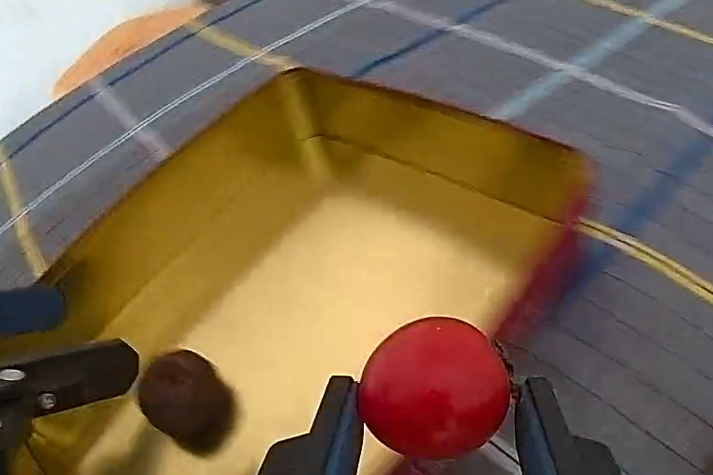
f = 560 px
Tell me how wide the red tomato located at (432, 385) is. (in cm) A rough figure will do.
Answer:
3 cm
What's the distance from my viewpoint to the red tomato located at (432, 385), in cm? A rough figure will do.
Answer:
11 cm
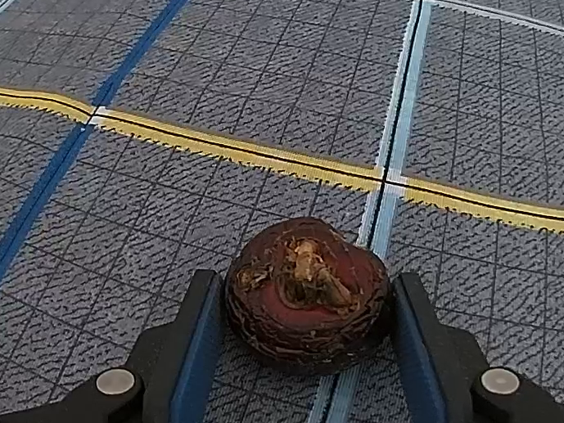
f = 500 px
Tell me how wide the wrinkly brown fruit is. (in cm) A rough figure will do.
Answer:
4 cm
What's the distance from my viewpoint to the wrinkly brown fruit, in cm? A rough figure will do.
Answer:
10 cm
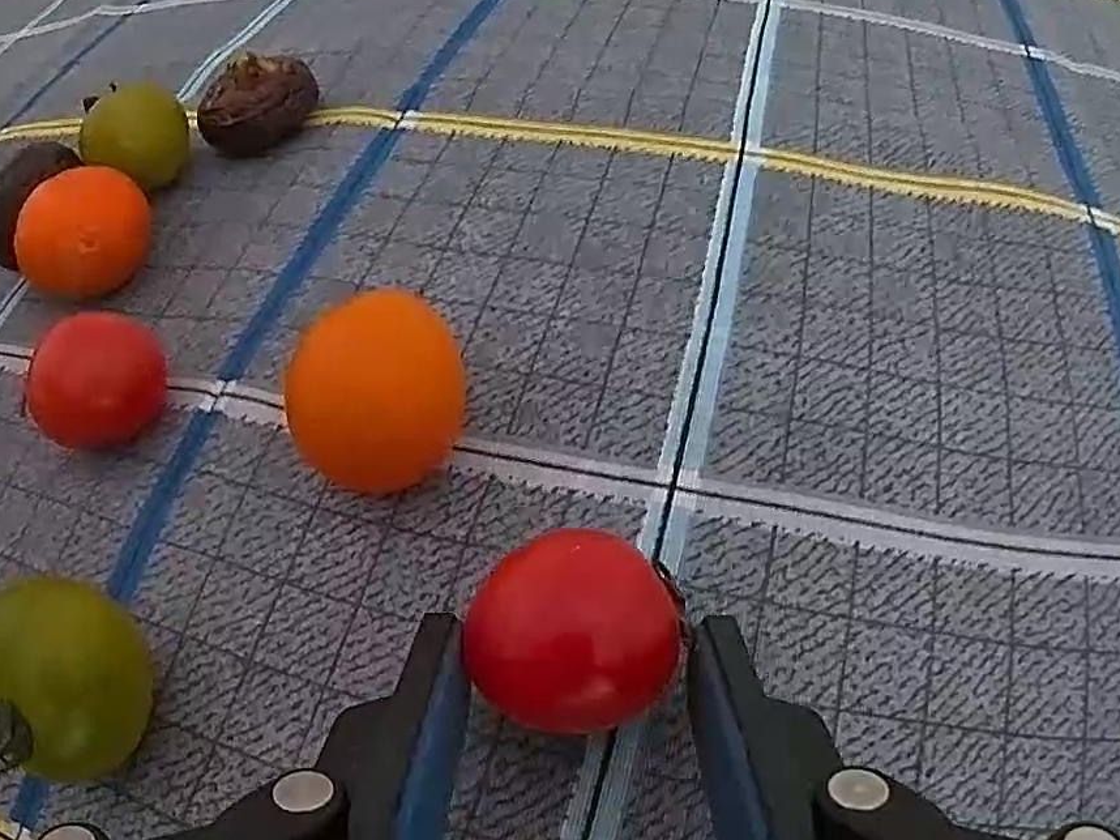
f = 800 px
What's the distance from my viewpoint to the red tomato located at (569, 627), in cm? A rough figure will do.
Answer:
11 cm
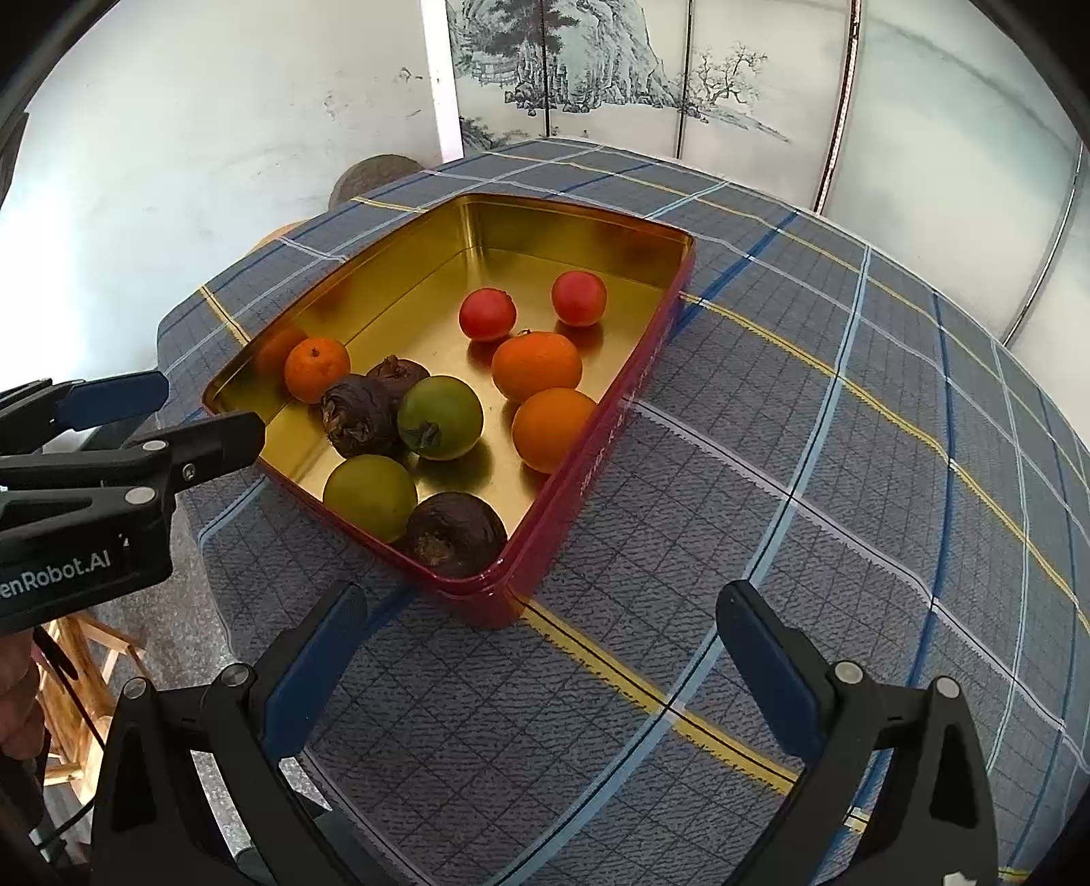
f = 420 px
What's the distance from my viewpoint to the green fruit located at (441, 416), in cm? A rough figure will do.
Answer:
16 cm
